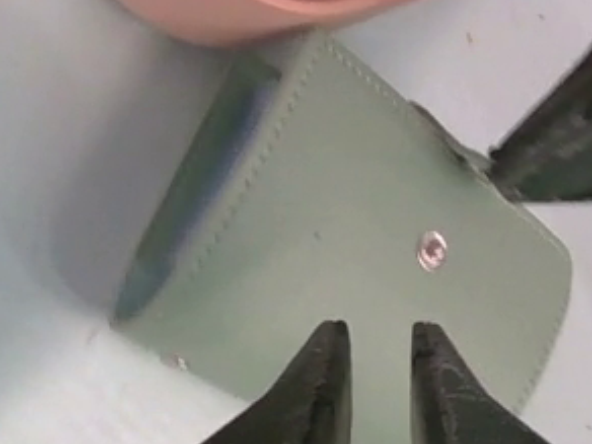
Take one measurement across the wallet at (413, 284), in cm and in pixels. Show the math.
Real size ≈ 10.5 cm
Edge pixels: (183, 164), (548, 354)
Apparent size = √((548 - 183)² + (354 - 164)²) = 411 px
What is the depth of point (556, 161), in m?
0.180
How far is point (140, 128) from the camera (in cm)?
19.6
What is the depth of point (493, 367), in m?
0.221
